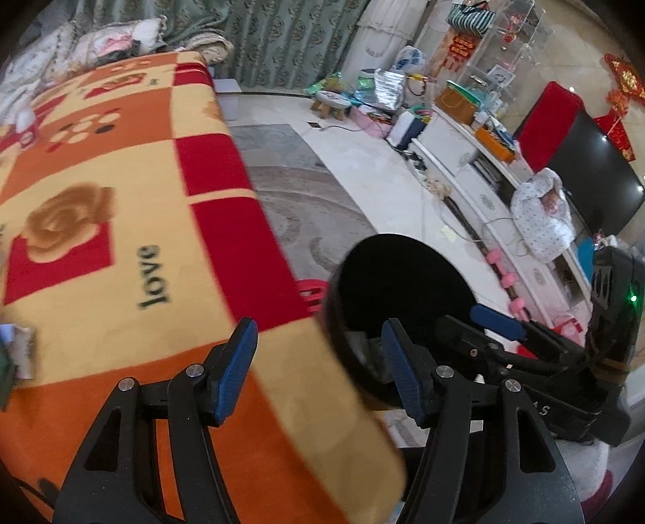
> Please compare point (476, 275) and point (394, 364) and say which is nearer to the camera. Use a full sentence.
Between point (476, 275) and point (394, 364), the lens is nearest to point (394, 364).
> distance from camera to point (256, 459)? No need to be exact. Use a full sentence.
Point (256, 459) is at a depth of 0.11 m.
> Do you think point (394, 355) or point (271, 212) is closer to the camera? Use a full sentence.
In the comparison between point (394, 355) and point (271, 212), the closer to the camera is point (394, 355).
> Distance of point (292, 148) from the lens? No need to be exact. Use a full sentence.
From the lens, point (292, 148) is about 1.18 m away.
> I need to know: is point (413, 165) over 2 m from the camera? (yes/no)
No
